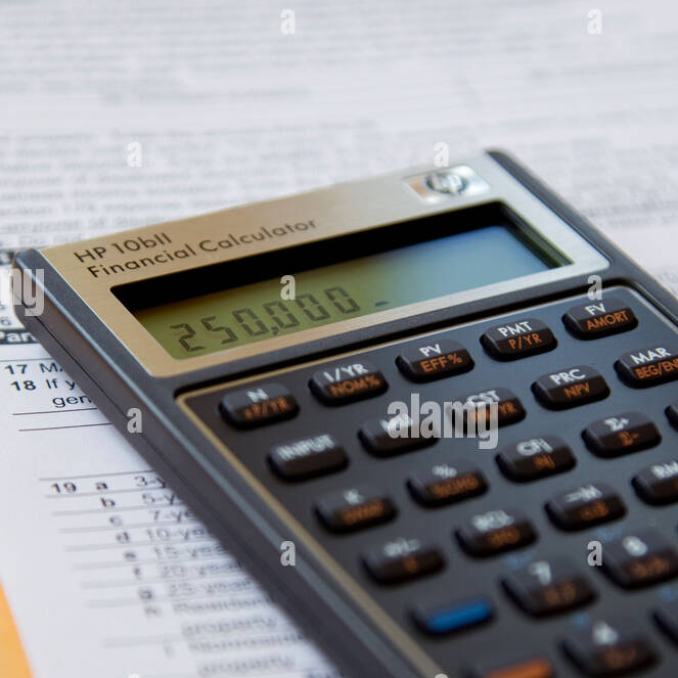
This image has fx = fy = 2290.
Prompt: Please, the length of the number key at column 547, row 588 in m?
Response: 0.011

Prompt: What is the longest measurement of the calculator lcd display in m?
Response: 0.057

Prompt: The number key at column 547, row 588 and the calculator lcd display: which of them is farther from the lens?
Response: calculator lcd display

